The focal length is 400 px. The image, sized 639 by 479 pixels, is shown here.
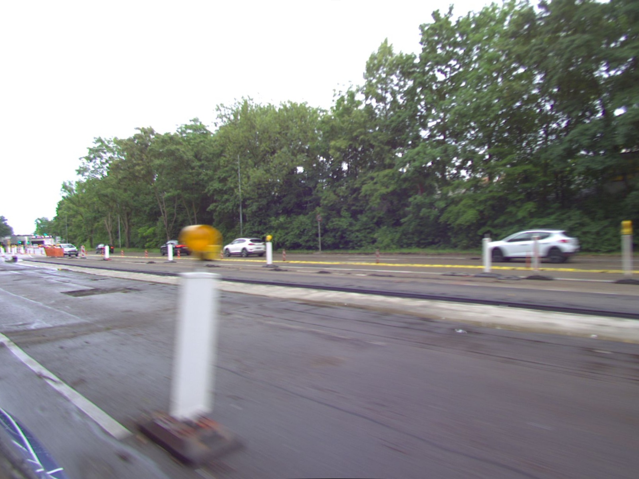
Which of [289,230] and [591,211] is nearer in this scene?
[591,211]

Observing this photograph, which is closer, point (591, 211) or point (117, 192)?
point (591, 211)

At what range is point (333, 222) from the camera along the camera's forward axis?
33074 millimetres

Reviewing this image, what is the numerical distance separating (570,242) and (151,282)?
17.8m

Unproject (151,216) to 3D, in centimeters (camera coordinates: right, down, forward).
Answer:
(-2892, -383, 7023)

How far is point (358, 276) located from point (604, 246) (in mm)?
14043

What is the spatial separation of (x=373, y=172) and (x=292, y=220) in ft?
31.1

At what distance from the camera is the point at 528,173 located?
79.2 feet

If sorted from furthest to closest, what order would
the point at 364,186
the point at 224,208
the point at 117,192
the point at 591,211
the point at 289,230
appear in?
1. the point at 117,192
2. the point at 224,208
3. the point at 289,230
4. the point at 364,186
5. the point at 591,211

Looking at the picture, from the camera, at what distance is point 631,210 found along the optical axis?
19.8 meters

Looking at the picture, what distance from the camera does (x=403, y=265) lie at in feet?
60.2

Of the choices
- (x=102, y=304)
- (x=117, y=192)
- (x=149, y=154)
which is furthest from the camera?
(x=117, y=192)

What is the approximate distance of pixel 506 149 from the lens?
2294 centimetres

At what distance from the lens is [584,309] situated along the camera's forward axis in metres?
7.13

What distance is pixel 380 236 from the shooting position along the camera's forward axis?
96.5 ft

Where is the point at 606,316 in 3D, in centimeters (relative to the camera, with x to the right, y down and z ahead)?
(497, 129, 668)

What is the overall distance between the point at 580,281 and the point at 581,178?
21097 mm

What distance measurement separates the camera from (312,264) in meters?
22.1

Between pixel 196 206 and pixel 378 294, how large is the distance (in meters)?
46.5

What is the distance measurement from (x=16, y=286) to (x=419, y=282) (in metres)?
15.2

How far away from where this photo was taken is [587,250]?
1670 cm

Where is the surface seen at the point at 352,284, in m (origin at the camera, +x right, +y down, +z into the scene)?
(0.98, 1.28, 11.66)
